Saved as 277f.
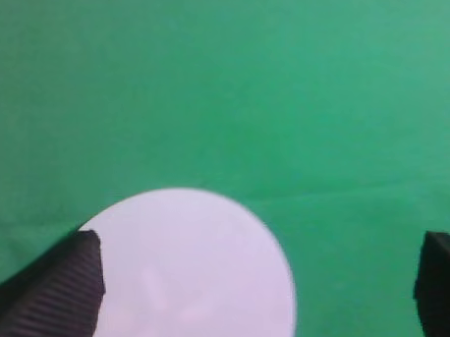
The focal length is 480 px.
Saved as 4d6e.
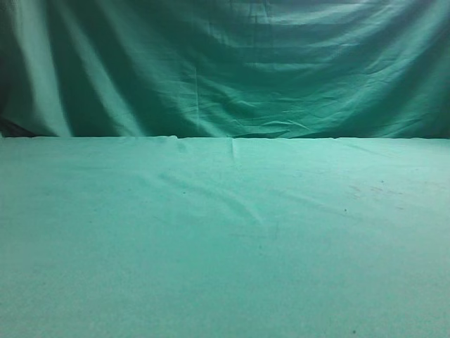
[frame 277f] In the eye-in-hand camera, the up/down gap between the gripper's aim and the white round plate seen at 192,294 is 7 cm down.
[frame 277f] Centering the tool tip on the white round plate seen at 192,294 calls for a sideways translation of 3 cm to the left.
